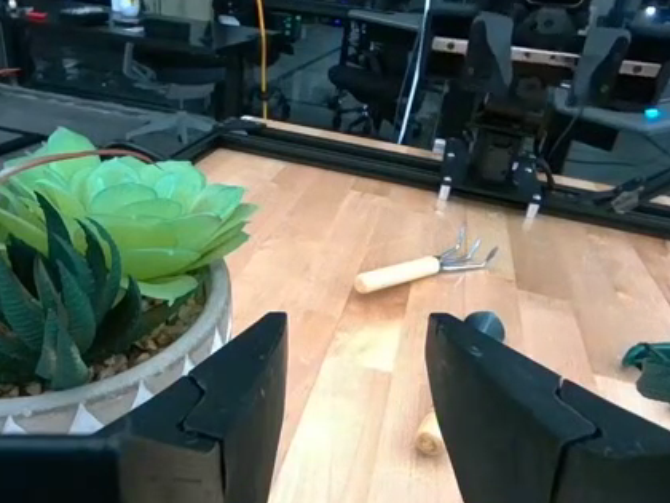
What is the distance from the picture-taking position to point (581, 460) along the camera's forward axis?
55mm

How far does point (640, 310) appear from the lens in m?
0.477

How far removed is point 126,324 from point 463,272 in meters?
0.385

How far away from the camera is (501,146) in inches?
24.63

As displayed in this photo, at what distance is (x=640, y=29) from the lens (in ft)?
1.298

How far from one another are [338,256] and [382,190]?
0.188m

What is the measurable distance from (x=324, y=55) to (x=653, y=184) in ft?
9.560

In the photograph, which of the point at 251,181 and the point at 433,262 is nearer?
the point at 433,262

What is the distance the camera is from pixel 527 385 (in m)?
0.073

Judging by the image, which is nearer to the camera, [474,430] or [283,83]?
[474,430]

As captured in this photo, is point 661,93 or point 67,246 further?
point 661,93

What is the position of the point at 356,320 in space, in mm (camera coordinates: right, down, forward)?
(16, 53, 407)

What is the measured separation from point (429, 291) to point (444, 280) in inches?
1.08

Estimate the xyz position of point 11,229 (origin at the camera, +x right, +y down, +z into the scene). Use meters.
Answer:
(-0.091, -0.006, 0.140)

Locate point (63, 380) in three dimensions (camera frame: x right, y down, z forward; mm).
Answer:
(-75, 36, 138)

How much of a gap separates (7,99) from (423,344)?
3689 mm

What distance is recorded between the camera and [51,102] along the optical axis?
3.216 metres

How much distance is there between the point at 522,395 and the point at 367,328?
0.331 metres

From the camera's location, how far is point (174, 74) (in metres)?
2.571

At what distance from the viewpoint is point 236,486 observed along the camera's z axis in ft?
0.219

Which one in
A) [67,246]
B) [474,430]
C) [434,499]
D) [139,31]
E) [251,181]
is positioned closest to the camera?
[474,430]

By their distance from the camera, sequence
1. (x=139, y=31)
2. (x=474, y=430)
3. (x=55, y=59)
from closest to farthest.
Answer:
(x=474, y=430) → (x=139, y=31) → (x=55, y=59)

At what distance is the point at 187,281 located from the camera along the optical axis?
170 millimetres
